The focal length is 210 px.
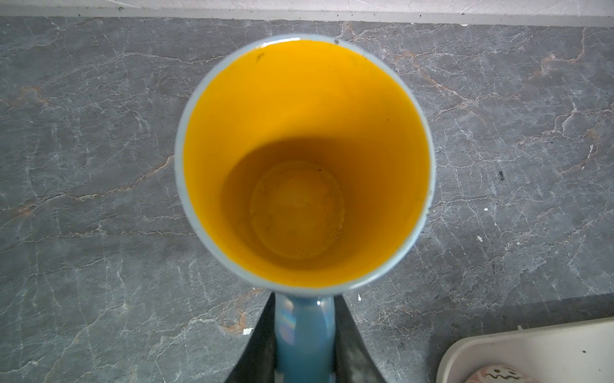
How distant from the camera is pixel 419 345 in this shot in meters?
0.164

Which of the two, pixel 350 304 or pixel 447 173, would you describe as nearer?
pixel 350 304

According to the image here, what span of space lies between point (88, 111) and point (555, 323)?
428 mm

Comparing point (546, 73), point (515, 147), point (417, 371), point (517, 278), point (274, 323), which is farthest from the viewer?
point (546, 73)

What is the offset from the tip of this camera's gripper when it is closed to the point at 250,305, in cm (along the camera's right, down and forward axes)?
(-4.2, 3.6, 6.7)

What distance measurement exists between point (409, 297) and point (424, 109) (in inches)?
6.49

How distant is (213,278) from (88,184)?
0.124 metres

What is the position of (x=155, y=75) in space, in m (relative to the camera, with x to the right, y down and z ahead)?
(-0.141, -0.092, 0.200)

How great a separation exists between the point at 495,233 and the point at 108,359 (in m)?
0.313

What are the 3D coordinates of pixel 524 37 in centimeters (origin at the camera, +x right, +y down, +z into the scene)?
(25.8, -16.0, 25.4)

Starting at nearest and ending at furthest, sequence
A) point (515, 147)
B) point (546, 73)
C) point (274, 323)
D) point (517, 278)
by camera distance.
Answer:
point (274, 323), point (517, 278), point (515, 147), point (546, 73)

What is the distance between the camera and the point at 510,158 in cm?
21.2

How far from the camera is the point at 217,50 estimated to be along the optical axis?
21.2cm

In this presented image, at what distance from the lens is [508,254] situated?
0.614 feet

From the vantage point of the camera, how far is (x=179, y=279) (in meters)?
0.161

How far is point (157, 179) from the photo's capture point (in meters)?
0.177

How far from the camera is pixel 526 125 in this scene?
223mm

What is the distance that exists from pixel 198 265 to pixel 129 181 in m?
0.087

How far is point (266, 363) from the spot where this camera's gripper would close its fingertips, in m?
0.037

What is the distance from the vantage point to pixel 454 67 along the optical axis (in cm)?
23.3

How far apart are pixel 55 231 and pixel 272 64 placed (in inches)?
8.23

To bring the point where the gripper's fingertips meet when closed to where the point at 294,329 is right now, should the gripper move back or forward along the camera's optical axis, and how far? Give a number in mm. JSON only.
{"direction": "back", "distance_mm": 28}

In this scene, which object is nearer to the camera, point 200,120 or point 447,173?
point 200,120

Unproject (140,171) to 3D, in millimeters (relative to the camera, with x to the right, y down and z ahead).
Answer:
(-138, -8, 178)

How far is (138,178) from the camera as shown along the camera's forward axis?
0.579 feet

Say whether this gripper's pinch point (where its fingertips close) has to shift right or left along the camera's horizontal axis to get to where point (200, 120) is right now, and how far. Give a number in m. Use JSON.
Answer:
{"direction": "left", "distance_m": 0.035}

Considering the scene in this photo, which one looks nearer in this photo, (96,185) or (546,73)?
(96,185)
